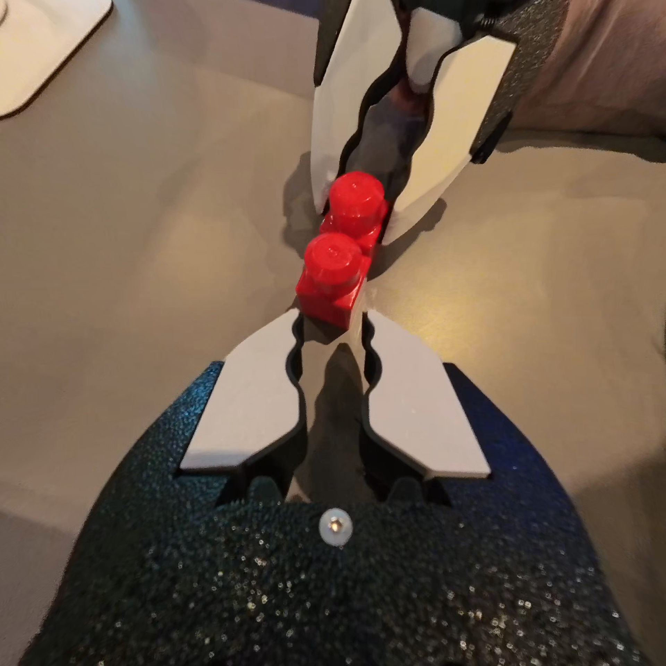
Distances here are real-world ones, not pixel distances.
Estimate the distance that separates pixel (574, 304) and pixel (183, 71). The distance from pixel (574, 304) to pixel (183, 71) is 34.9cm.
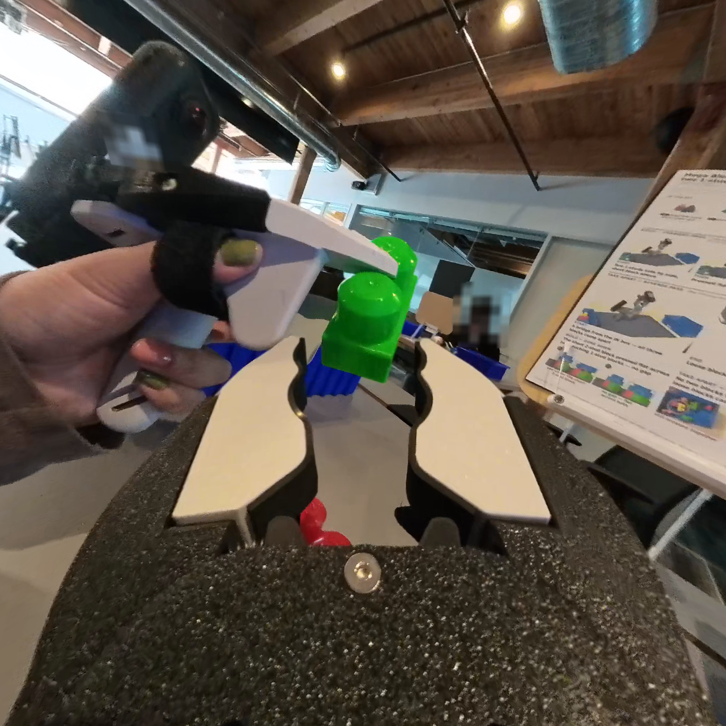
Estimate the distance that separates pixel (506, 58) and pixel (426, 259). The distance from pixel (506, 58) to pixel (426, 259) is 239.2cm.
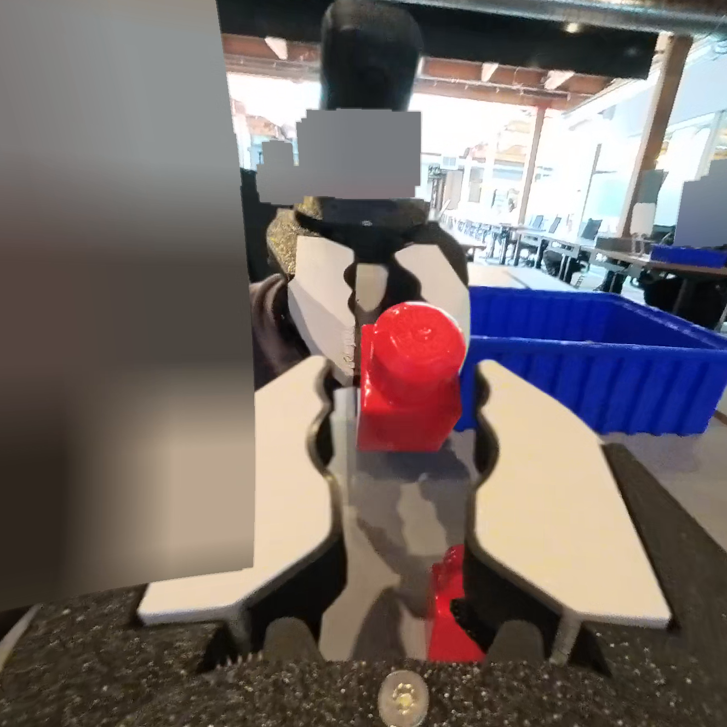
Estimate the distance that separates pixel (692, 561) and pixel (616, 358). The distance from pixel (692, 561) to pixel (616, 358) is 40.3cm.
